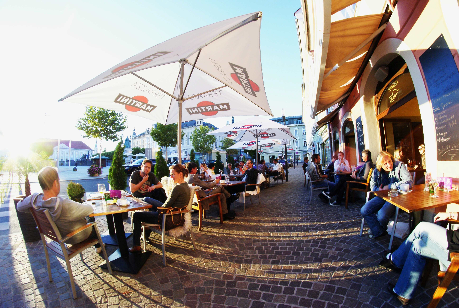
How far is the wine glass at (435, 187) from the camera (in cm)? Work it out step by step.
Opposite edges: (433, 179), (436, 197)
True size ≈ 23.9 cm
Size in the image = √((436 − 433)² + (197 − 179)²) = 18 px
Focal length ≈ 210 px
Depth = focal length × true size / size in the image = 210 × 23.9 / 18 = 278.8 cm
